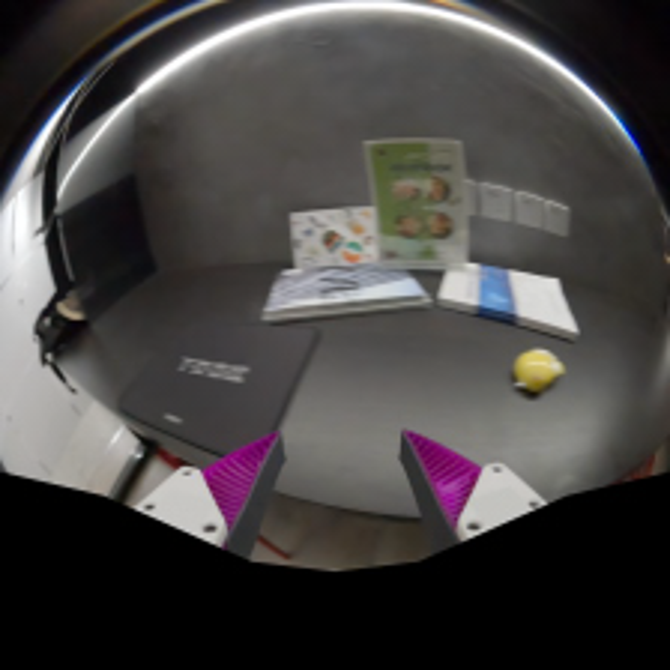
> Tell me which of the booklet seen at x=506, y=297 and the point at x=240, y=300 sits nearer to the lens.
The booklet seen at x=506, y=297 is closer.
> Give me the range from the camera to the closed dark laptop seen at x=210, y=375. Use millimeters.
Its depth is about 355 mm.
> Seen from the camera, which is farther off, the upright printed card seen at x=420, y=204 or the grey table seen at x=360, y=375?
I think the upright printed card.
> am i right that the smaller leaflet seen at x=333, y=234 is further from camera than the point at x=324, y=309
Yes
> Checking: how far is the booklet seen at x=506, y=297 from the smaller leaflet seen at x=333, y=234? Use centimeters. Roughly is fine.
My estimate is 44 cm.
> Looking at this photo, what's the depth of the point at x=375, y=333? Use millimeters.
Maybe 413 mm.
